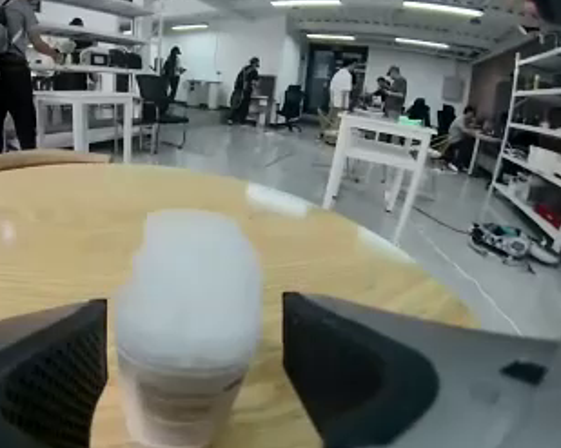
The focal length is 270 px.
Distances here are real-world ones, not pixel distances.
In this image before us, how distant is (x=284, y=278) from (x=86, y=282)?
0.535 feet

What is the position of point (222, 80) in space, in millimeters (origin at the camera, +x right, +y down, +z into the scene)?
(-1076, -2926, 5015)

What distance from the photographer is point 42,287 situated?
15.4 centimetres

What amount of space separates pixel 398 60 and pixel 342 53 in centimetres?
133.8

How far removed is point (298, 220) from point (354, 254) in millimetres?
80

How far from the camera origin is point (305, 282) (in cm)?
24.7

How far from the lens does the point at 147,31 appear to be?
9.892 feet

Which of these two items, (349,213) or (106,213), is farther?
(349,213)

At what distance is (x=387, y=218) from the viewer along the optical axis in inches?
97.68

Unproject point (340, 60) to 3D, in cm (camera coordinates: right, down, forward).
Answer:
(145.9, -340.7, 539.0)

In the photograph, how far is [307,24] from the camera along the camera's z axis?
5.081 m

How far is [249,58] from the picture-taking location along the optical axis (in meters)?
4.850

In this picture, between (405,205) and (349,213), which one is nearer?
(405,205)

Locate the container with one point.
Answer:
[186, 321]

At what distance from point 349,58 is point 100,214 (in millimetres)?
6438

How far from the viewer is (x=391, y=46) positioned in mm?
5366

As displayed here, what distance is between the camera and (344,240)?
0.325 m

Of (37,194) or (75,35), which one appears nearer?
(37,194)
